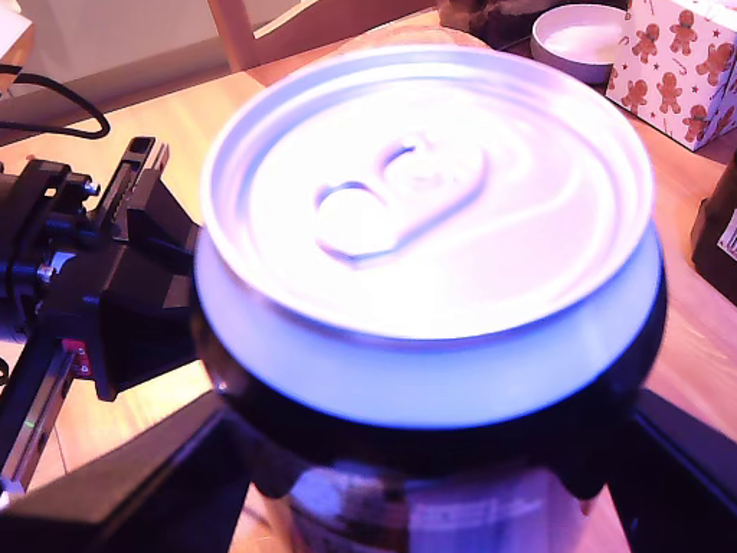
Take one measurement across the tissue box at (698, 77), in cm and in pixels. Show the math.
Actual size ≈ 12.3 cm
Edge pixels: (682, 142), (717, 4)
Apparent size = √((717 - 682)² + (142 - 4)²) = 142 px
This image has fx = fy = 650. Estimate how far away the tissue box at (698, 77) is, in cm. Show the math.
Depth = focal length × actual size / apparent size = 650 × 12.3 / 142 = 56.3 cm
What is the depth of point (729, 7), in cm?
53.6
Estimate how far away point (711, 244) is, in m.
0.479
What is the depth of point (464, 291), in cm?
7.7
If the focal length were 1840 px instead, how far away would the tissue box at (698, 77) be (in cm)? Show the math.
Depth = focal length × actual size / apparent size = 1840 × 12.3 / 142 = 159.4 cm
